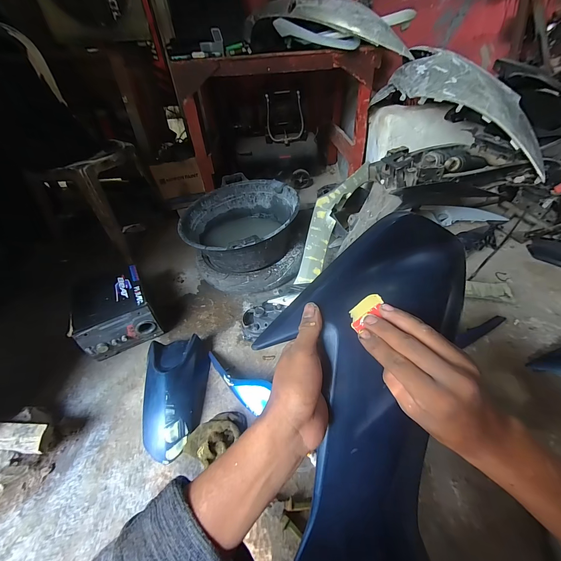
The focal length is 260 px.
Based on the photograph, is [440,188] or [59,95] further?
[59,95]

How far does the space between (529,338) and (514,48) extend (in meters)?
1.520

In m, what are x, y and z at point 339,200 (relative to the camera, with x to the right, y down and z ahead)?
(0.239, -0.324, 1.066)

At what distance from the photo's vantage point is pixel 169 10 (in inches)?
49.36

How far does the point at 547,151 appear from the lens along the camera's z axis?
0.774 meters

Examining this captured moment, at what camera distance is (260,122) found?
4.796 feet

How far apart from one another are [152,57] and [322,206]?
4.246ft

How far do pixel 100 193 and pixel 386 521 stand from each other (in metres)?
1.321

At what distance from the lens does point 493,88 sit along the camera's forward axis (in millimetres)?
756

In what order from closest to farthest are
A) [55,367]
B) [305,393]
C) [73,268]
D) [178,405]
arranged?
[305,393]
[178,405]
[55,367]
[73,268]

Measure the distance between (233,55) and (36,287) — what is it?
1.358 metres

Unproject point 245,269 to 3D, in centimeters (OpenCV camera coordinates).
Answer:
(-13.4, -4.1, 100.9)

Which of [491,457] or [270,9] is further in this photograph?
[270,9]

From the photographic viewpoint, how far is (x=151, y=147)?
1427 mm

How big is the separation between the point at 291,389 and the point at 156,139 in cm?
167.5

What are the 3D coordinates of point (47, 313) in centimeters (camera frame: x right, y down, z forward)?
(-117.2, 16.8, 132.3)

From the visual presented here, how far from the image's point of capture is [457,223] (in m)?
1.190

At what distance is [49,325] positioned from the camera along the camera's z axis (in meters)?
1.329

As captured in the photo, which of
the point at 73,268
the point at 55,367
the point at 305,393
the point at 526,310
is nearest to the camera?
the point at 305,393

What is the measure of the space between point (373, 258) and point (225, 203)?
1002 millimetres

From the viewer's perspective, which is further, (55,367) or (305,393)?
(55,367)

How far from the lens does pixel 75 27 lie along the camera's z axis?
1206 millimetres

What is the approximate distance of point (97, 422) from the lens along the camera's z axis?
0.723 meters
